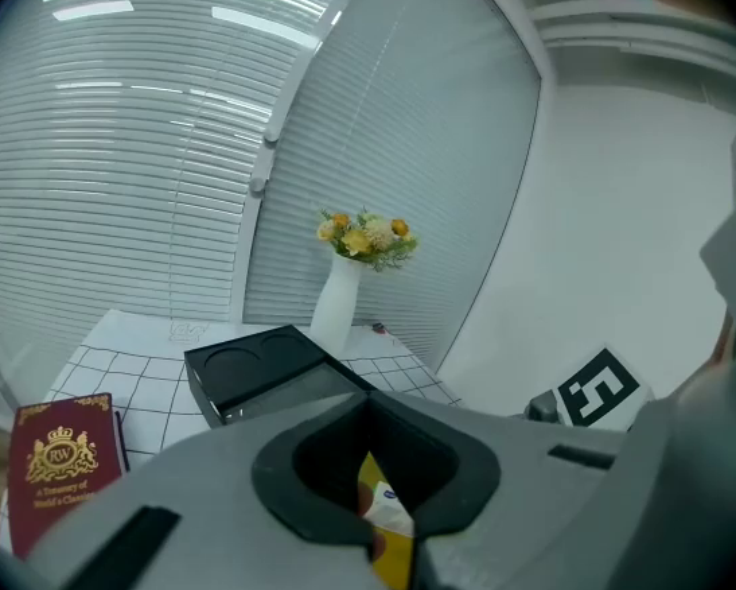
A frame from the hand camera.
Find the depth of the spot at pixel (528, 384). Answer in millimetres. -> 787 millimetres
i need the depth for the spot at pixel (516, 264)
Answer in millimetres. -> 894 millimetres
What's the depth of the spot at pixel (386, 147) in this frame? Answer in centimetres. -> 48.4 centimetres
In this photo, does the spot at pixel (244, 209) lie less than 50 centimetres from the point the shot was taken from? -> Yes
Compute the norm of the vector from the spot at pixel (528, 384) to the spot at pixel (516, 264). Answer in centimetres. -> 59.2 centimetres
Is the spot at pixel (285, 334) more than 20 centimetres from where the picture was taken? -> Yes
